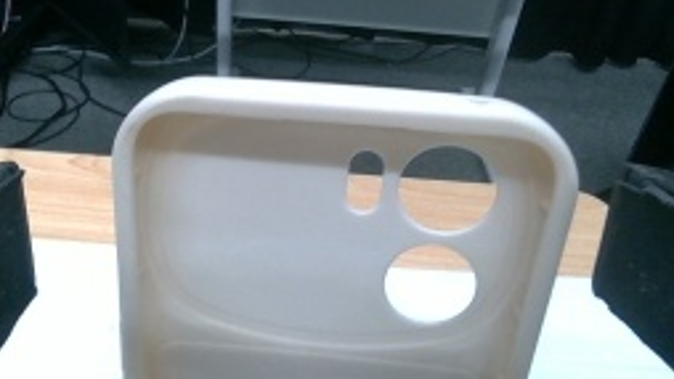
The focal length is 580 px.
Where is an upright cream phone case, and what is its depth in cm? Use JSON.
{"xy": [340, 287], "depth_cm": 11.7}
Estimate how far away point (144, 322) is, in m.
0.121
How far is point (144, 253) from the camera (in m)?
0.115
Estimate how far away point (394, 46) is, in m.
2.038
